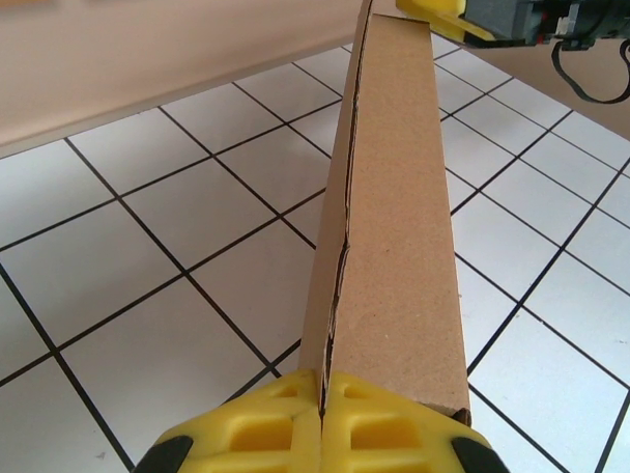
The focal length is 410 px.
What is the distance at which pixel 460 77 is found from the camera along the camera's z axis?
610mm

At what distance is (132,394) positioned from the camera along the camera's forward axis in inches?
9.98

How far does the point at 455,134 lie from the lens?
508mm

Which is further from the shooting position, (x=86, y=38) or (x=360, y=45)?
(x=86, y=38)

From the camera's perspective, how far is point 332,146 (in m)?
0.449

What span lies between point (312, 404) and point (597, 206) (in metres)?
0.508

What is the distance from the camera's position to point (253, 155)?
16.47 inches

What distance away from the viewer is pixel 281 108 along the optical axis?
47.9cm

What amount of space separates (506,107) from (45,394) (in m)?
0.610

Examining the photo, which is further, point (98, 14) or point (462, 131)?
point (462, 131)

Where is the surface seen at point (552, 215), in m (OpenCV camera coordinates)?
(0.255, -0.023, 0.440)

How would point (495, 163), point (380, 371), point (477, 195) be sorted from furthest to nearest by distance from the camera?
point (495, 163), point (477, 195), point (380, 371)

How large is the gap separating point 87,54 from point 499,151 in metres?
0.464

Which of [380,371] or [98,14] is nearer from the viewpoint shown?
[380,371]

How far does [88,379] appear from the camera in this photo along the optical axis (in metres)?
0.255

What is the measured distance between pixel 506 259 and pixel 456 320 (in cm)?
28.9

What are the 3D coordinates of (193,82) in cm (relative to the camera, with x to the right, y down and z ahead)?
(-14.5, -18.4, 48.9)

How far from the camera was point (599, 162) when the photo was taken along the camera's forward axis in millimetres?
524

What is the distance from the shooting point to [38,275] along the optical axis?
0.965 feet

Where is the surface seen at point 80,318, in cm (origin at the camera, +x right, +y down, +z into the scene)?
(-16.2, 5.7, 27.9)

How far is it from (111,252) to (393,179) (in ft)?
0.801

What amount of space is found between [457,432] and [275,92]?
48.4cm

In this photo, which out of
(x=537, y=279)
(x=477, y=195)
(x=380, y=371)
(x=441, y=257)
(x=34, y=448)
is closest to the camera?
(x=380, y=371)
